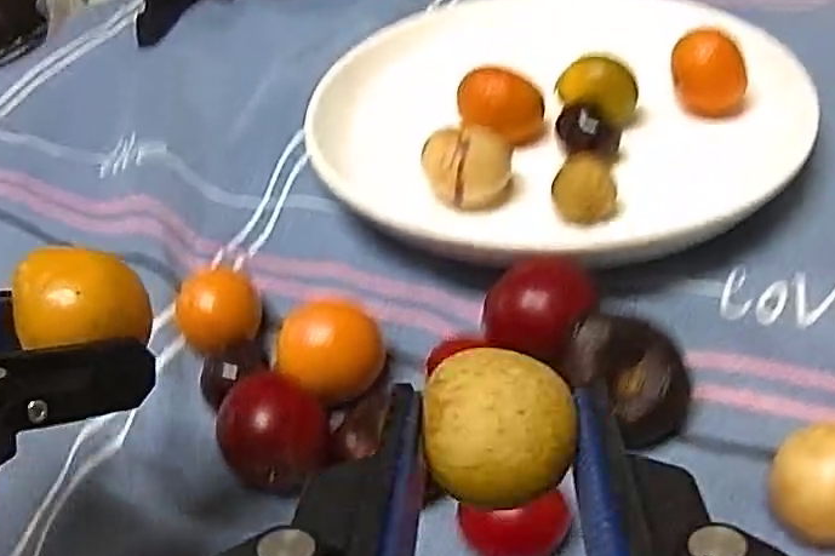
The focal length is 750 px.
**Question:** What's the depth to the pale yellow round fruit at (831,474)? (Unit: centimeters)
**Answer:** about 18.9cm

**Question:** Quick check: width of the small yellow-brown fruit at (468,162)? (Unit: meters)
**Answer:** about 0.039m

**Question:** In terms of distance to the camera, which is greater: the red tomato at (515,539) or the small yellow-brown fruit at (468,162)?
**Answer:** the small yellow-brown fruit

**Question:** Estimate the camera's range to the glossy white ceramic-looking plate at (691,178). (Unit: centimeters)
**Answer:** about 34.7cm

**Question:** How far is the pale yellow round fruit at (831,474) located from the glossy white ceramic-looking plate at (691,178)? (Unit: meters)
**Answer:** about 0.183m

